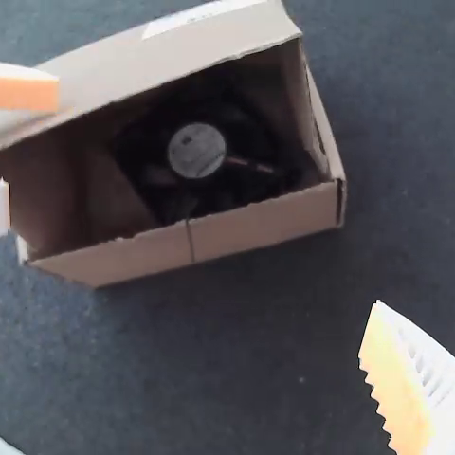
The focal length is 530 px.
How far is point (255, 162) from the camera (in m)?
0.312
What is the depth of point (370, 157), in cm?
32.1
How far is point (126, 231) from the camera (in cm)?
35.5
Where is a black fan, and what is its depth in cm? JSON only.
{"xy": [200, 156], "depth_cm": 31.8}
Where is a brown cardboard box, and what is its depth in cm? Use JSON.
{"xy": [84, 227], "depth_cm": 35.8}
